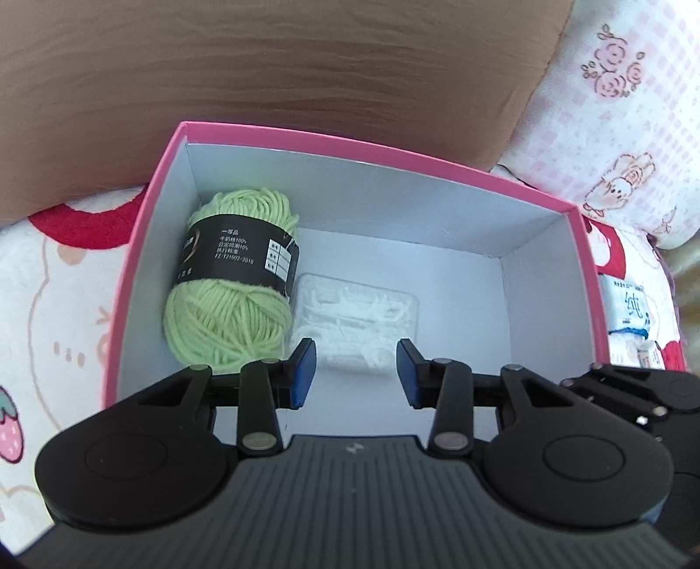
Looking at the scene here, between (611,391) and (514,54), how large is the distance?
0.24 meters

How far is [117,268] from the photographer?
0.21 meters

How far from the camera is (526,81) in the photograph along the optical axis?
8.32 inches

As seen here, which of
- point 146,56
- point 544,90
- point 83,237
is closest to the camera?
point 146,56

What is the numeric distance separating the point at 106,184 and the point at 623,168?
1.866ft

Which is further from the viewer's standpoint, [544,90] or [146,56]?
[544,90]

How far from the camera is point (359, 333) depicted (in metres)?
0.22

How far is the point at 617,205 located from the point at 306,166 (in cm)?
45.0

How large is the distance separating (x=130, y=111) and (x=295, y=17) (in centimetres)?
12.5

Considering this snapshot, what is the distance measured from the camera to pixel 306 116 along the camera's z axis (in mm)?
205

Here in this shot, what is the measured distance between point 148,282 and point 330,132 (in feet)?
0.52

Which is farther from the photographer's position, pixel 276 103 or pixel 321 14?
pixel 276 103

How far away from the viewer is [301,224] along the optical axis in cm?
25.6

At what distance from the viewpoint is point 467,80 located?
7.91 inches

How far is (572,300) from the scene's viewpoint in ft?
0.68

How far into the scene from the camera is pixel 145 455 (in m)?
0.05

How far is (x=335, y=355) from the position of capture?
0.21m

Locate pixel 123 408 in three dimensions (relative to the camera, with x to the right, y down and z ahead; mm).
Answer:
(-58, 35, 62)

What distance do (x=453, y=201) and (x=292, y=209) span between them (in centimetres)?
11.5

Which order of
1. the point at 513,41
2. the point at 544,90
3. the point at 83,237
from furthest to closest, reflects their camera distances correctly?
the point at 544,90
the point at 83,237
the point at 513,41

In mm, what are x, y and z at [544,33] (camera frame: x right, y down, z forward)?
(152, -188, 173)

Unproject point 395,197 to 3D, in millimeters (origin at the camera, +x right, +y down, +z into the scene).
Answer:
(29, -49, 217)

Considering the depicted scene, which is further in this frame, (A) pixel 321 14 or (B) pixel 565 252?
(B) pixel 565 252
